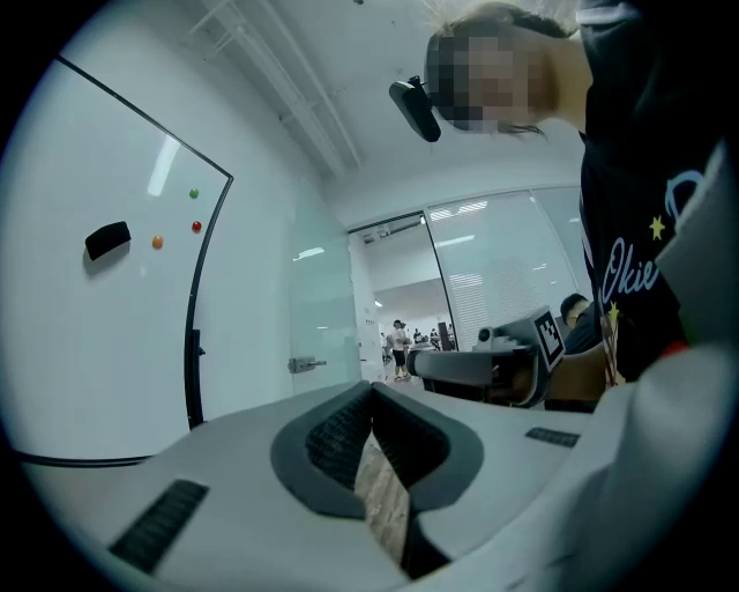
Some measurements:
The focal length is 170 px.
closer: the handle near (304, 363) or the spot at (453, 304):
handle near (304, 363)
